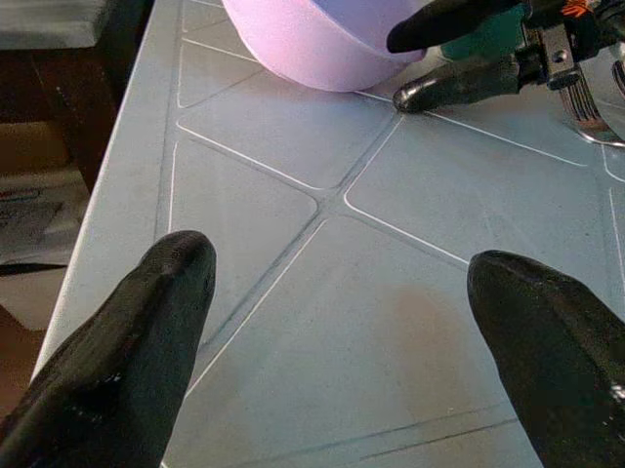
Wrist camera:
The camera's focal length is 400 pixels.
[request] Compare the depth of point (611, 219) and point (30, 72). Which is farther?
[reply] point (30, 72)
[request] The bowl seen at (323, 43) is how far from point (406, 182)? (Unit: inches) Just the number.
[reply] 3.2
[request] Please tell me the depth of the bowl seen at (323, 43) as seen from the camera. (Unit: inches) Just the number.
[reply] 7.5
